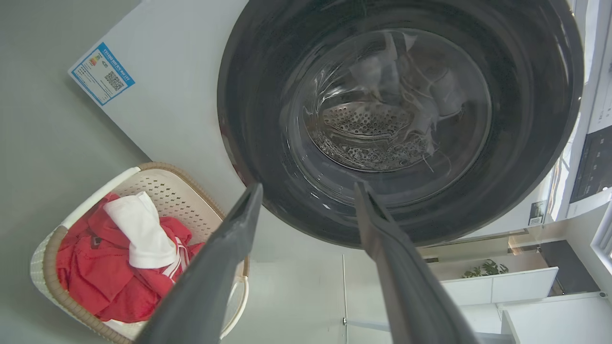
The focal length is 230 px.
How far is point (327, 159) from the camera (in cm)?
42.7
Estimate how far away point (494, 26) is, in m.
0.230
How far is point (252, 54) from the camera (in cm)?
28.4
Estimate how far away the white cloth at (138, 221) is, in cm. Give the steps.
Real size ≈ 13.1 cm
Endpoints: (127, 196), (160, 267)
Apparent size = √((160 - 127)² + (267 - 196)²) = 78 px
Distance from the camera = focal length · real size / apparent size = 230 · 13.1 / 78 = 38.6 cm
